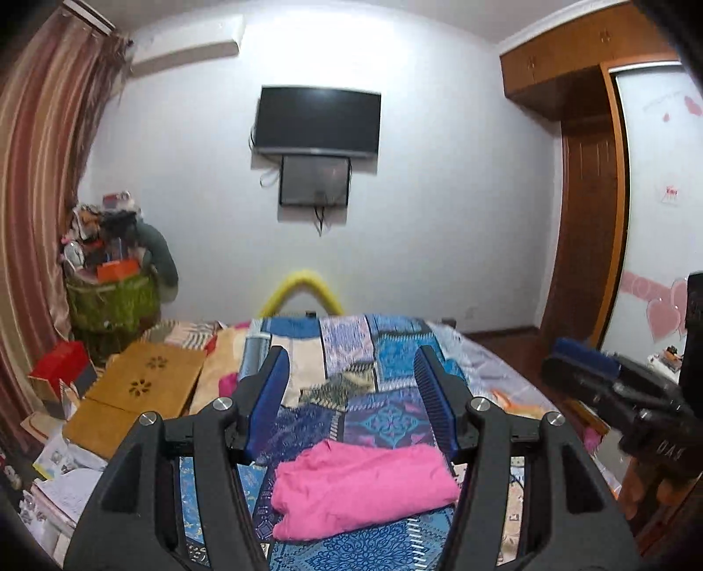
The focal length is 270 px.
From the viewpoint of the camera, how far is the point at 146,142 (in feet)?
4.01

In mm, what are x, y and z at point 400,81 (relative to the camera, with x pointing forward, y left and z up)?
(1415, -323, 1353)

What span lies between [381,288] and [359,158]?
2.800 ft

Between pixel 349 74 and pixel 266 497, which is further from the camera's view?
pixel 349 74

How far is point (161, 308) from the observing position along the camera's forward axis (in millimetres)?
1521

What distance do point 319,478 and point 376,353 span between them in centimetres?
50.4

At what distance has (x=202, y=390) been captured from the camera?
1.995 ft

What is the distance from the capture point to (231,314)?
1633 mm

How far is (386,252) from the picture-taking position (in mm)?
1723

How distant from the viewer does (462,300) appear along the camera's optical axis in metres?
1.95

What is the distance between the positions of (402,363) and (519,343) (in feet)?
6.10

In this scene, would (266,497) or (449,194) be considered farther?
(449,194)

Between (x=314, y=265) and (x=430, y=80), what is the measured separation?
1540mm

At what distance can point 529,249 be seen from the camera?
6.447 ft

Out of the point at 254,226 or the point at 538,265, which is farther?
the point at 538,265

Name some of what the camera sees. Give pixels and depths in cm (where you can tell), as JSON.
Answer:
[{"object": "pink garment", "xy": [363, 486], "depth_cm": 30.7}, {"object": "wardrobe", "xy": [585, 185]}, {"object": "patchwork bedspread", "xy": [382, 420], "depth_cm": 49.0}]

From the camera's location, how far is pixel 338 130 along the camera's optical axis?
1.39 metres

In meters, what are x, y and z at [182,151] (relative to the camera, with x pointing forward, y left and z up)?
(1.305, 1.059, 0.830)
